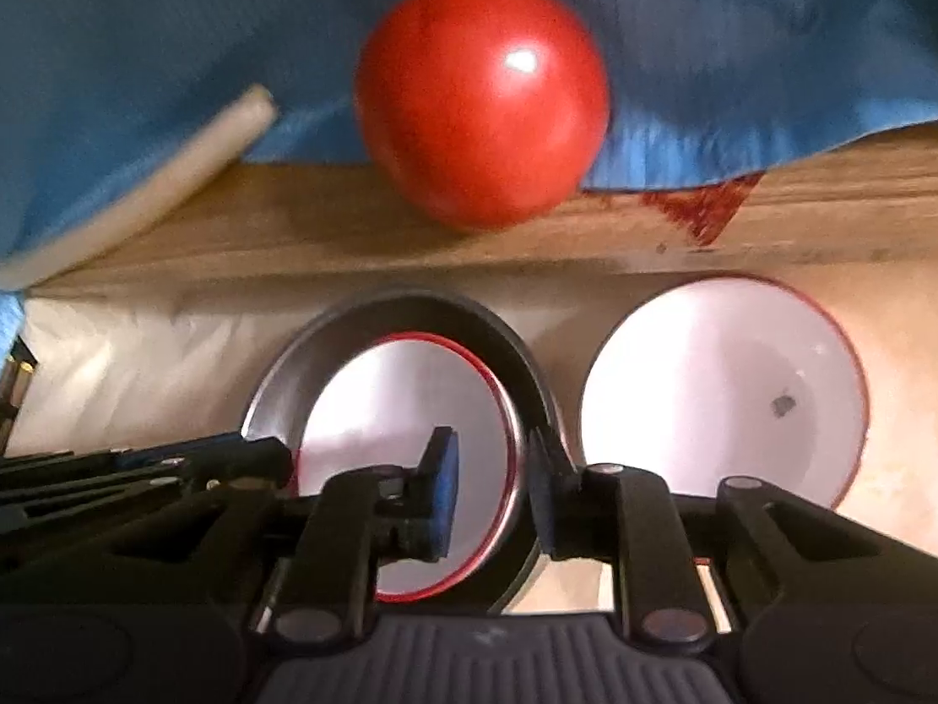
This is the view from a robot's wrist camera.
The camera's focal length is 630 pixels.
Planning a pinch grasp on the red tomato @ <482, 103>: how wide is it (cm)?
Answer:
approx. 6.3 cm
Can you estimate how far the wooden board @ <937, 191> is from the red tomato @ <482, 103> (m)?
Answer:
approx. 0.125 m
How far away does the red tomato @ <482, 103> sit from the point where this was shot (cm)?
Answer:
approx. 13.8 cm
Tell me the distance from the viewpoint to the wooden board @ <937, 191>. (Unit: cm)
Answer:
approx. 13.8 cm
